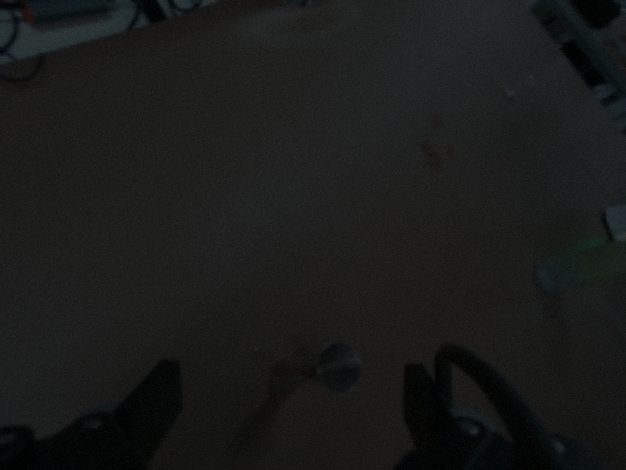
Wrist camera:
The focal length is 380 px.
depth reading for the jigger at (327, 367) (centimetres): 37.1
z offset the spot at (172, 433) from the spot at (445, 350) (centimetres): 24.2
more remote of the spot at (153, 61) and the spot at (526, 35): spot at (526, 35)
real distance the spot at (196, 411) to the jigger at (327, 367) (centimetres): 14.6
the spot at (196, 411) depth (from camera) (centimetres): 38.8
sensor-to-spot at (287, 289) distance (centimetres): 49.4
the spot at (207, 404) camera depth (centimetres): 39.6
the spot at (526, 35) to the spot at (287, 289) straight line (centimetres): 143.0
